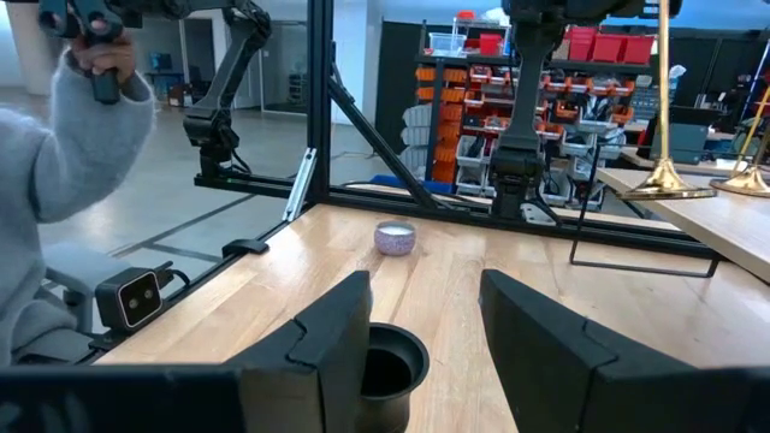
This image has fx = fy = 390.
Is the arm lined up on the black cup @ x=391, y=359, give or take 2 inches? yes
